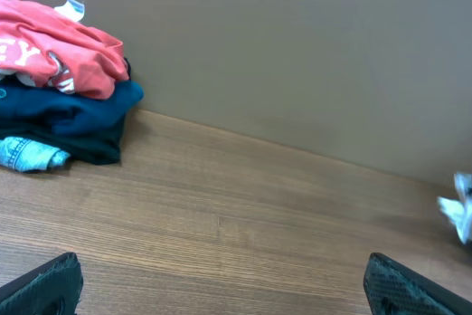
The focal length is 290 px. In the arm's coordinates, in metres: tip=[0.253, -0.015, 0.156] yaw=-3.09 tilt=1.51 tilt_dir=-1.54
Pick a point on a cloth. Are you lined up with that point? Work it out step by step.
Cloth: pixel (3, 37)
Where the gripper would land if lowered straight down: below the picture
Error right in the picture ≈ -0.264 m
Error up in the picture ≈ 0.307 m
Picture right, in the arm's axes = (cos(yaw), sin(yaw)) = (cos(-3.09), sin(-3.09)) = (-0.999, -0.052)
Picture up, in the arm's axes = (-sin(yaw), cos(yaw)) = (0.052, -0.999)
Move = error right × picture right + error up × picture up = -0.264 × (-0.999, -0.052) + 0.307 × (0.052, -0.999) = (0.280, -0.293) m
Target = tip + move = (0.253, -0.015) + (0.280, -0.293) = (0.533, -0.308) m
Distance to move = √(0.280² + (-0.293)²) = 0.405 m
Lined up (within 0.02 m)? 0.405 ≥ 0.02, so no
